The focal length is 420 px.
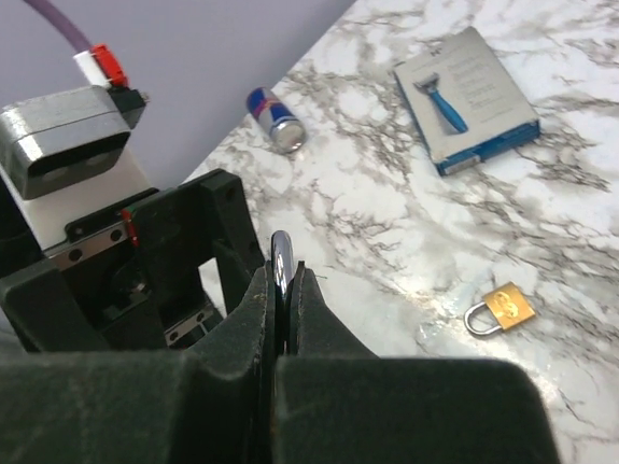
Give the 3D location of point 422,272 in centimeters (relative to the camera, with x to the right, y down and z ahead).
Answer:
(12.0, 4.3, 45.1)

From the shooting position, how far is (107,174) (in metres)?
0.203

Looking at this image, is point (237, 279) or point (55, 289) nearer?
point (55, 289)

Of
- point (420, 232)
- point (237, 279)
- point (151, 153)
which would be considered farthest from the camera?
point (151, 153)

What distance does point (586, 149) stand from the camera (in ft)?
1.404

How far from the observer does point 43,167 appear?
0.159m

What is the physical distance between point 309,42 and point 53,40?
1.417 ft

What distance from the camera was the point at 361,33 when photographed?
71.6 centimetres

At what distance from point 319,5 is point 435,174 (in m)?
0.465

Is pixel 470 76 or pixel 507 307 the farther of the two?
pixel 470 76

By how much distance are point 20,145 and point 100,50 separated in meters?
0.051

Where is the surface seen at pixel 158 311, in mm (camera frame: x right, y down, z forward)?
(-83, 44, 232)

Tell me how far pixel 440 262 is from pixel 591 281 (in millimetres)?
134

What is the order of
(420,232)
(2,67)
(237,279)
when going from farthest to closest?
1. (2,67)
2. (420,232)
3. (237,279)

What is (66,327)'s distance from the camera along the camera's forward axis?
6.62 inches

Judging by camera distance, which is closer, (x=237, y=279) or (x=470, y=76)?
(x=237, y=279)

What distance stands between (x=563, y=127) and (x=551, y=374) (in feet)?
0.859

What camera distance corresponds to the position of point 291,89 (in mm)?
734

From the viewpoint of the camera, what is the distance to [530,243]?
0.410 m

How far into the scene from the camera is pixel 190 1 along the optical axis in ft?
2.130

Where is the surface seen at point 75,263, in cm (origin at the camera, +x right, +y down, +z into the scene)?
(-10.6, 1.4, 18.9)

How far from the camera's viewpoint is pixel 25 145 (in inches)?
5.90

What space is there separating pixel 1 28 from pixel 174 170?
1.050ft
